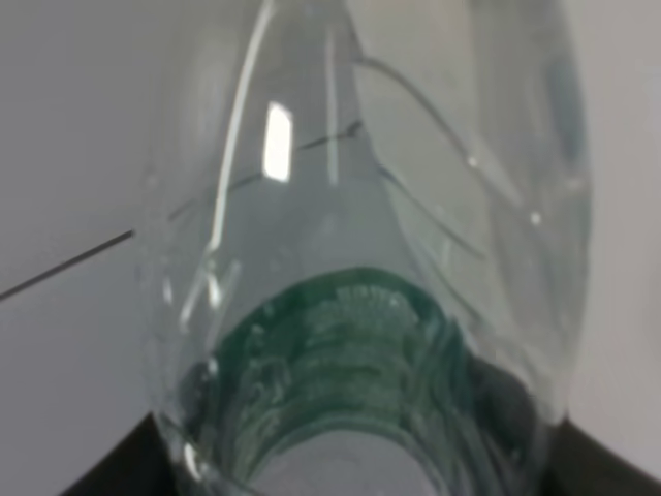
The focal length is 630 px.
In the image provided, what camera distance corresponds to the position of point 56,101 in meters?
0.267

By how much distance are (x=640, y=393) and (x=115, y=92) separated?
0.931 feet

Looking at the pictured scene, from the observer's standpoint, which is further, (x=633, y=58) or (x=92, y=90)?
(x=92, y=90)

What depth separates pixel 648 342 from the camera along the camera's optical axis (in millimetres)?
287

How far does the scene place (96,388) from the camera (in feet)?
0.958

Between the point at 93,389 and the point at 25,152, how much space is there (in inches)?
4.33

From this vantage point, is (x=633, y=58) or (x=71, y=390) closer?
(x=633, y=58)

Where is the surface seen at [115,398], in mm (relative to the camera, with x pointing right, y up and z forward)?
(-99, -71, 294)

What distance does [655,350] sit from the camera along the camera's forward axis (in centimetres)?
28.6

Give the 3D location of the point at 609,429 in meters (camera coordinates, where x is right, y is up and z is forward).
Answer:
(0.143, -0.094, 0.323)

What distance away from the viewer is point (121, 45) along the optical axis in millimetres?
266

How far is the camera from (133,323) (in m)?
0.288

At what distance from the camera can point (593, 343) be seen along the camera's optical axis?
1.023 ft

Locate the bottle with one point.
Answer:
[362,259]

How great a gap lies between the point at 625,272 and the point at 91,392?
0.244 meters

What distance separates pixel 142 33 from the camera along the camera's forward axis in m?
0.268

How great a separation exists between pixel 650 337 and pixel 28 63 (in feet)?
0.960

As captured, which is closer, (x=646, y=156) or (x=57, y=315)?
(x=646, y=156)
